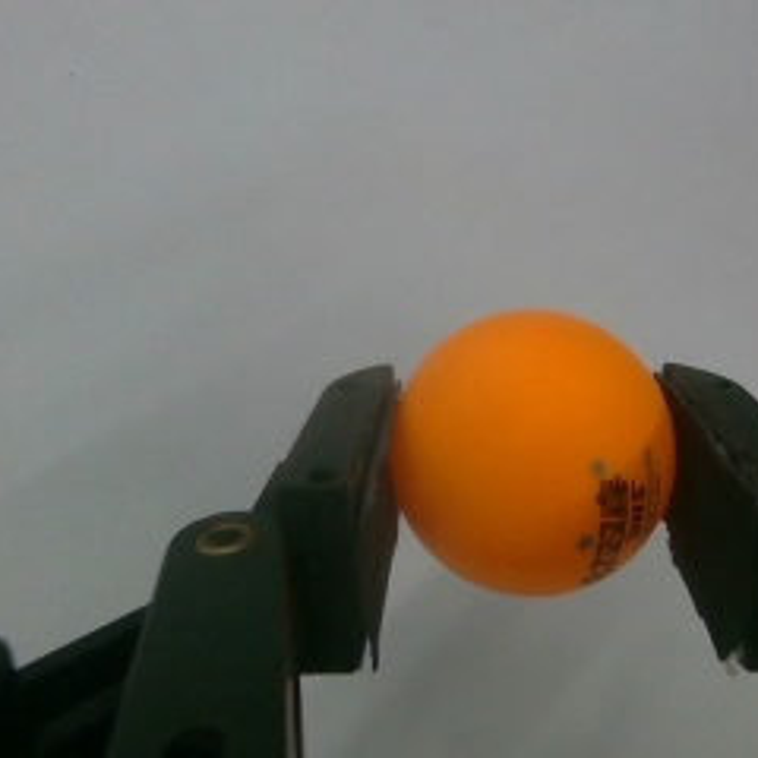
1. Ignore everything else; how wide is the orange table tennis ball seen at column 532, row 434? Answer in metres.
About 0.032 m.
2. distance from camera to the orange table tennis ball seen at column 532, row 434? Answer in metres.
About 0.070 m.
